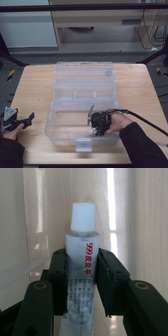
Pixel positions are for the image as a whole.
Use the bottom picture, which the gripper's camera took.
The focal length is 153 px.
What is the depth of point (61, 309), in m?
0.080
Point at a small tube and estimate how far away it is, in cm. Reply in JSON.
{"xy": [82, 255], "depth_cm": 9.0}
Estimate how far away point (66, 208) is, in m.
0.131
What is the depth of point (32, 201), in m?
0.132
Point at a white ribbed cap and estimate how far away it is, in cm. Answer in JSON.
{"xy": [82, 217], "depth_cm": 8.7}
